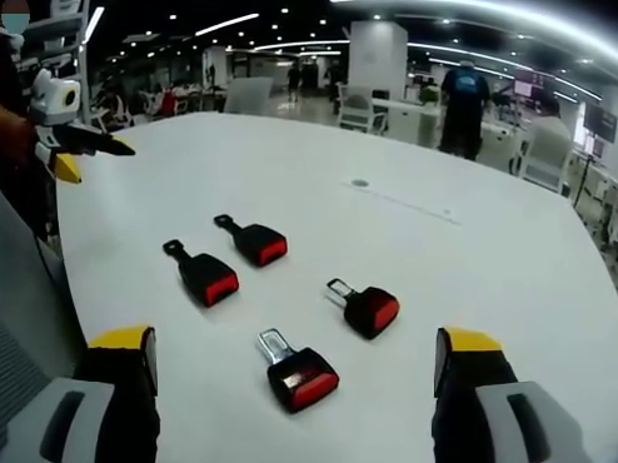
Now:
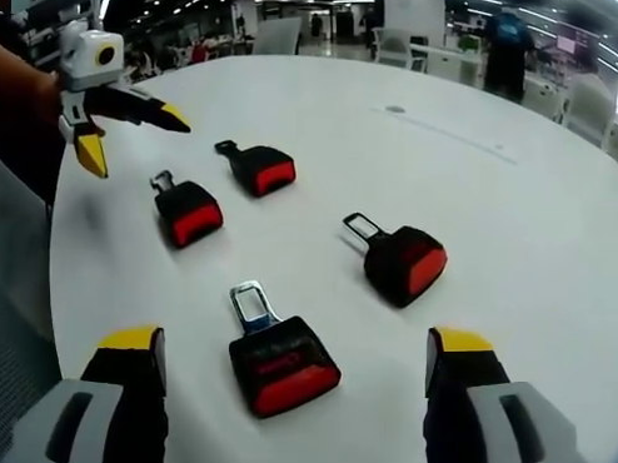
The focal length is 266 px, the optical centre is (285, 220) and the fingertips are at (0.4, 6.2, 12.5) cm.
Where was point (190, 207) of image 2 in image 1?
[214, 276]
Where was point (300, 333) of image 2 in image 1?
[312, 356]
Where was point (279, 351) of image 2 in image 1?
[300, 368]
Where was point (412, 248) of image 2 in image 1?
[375, 300]
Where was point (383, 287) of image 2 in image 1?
[357, 327]
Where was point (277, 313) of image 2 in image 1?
[293, 346]
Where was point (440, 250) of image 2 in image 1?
[395, 301]
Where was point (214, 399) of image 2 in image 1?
[257, 406]
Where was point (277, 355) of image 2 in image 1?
[300, 371]
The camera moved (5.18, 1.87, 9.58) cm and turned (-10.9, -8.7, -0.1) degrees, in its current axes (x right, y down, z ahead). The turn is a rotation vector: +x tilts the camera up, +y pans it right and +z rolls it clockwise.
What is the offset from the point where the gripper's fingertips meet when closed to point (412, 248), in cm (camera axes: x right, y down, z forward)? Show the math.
Same point in image 1: (375, 300)
Lens distortion: small
Corrected for the turn = (375, 300) rotated by (10.9, 8.7, 0.1) degrees = (418, 251)
Parallax in x = 418 − 412 = 6 px, too small to triangulate
Estimated depth ≈ 17.6 cm
Right of the camera ≈ 9.2 cm
Down from the camera ≈ 2.0 cm
Offset = (right, down, depth) − fingertips = (9.2, 2.0, 17.6) − (0.4, 6.2, 12.5) = (8.8, -4.2, 5.1) cm
If I closed now, would that point be between the fingertips? no
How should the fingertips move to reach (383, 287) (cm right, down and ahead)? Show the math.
Same point in image 1: (357, 327)
Lens distortion: too large to triangulate
Estimated depth ≈ 18.5 cm
Right of the camera ≈ 7.4 cm
Down from the camera ≈ 5.0 cm
Offset = (right, down, depth) − fingertips = (7.4, 5.0, 18.5) − (0.4, 6.2, 12.5) = (7.0, -1.2, 6.0) cm
If I closed now, would that point be between the fingertips? no
